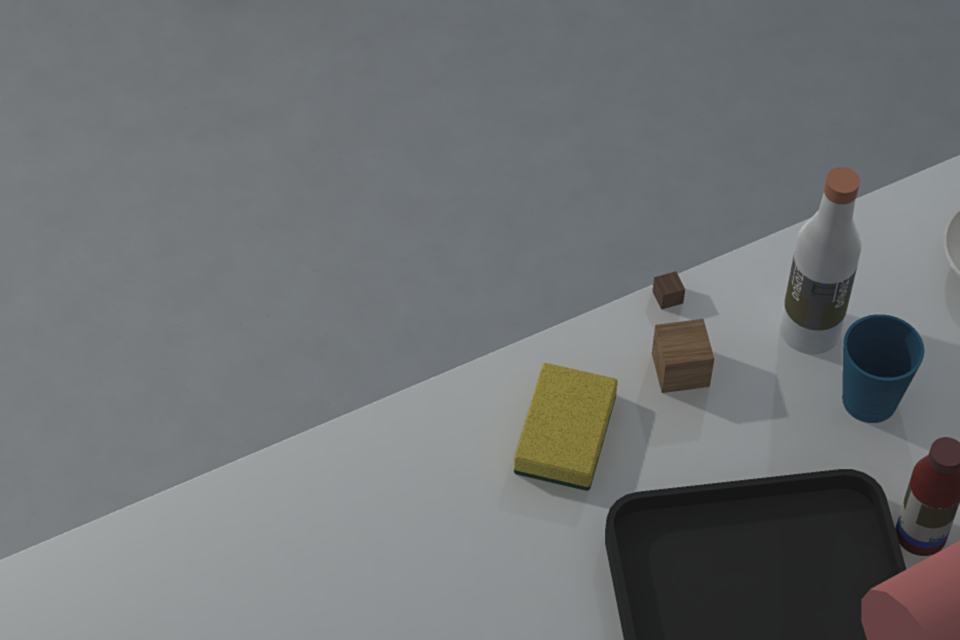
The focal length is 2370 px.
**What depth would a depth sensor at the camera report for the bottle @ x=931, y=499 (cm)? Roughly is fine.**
209 cm

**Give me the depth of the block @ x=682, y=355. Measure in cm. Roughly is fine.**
223 cm

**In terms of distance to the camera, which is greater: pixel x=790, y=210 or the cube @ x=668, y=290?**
pixel x=790, y=210

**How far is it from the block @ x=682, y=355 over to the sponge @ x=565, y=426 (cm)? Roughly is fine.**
13 cm

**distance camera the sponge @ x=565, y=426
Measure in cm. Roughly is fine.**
221 cm

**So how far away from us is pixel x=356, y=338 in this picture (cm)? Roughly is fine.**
312 cm

